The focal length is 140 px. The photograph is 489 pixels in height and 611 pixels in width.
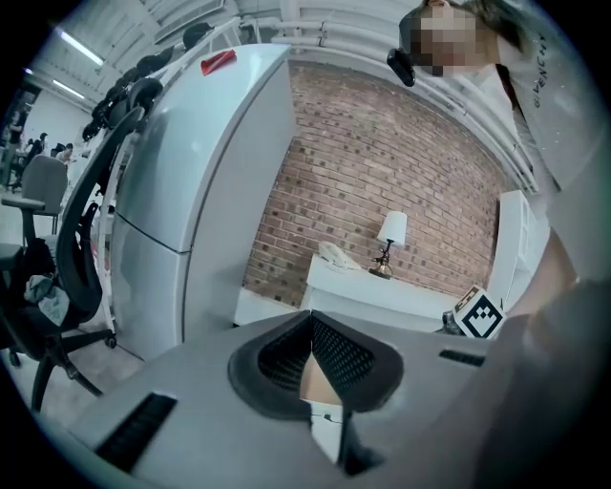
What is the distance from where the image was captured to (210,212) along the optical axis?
389 mm

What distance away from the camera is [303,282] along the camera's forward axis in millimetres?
897

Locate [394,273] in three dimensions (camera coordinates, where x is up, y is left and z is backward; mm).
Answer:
(-208, -591, -873)

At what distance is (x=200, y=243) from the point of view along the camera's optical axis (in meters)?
0.381

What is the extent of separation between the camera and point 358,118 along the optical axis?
33.31 inches

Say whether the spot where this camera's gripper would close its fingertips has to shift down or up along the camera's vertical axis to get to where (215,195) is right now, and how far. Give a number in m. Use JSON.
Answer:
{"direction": "up", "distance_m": 0.198}

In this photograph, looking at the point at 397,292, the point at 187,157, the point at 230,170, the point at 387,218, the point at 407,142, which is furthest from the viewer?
the point at 407,142

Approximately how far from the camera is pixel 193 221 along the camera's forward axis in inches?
12.70

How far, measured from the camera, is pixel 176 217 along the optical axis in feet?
0.978

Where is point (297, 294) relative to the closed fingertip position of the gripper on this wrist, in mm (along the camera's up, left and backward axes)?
(-283, 71, -790)

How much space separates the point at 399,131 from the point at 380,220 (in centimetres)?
76.1

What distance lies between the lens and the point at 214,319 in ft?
1.895

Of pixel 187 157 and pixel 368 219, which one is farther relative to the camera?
pixel 368 219

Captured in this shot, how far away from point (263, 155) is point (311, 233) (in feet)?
1.680

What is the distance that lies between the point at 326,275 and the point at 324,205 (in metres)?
0.578

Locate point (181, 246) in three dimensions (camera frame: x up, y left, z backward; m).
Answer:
(-0.010, 0.323, -0.303)

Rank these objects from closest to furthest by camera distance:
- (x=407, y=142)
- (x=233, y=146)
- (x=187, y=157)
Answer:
(x=187, y=157)
(x=233, y=146)
(x=407, y=142)

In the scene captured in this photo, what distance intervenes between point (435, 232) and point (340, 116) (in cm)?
111.5

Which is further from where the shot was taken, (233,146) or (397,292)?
(397,292)

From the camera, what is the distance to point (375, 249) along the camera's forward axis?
875 mm

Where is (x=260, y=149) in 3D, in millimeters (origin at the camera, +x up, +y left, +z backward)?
(389, 195, -522)

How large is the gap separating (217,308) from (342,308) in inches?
23.14

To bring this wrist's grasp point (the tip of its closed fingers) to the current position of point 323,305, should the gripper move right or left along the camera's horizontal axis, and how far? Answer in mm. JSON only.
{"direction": "right", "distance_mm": 34}

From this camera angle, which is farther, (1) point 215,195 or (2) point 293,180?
(2) point 293,180

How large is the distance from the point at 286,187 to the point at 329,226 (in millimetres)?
371

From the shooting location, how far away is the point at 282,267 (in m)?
0.898

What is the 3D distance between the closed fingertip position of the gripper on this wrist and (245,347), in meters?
0.065
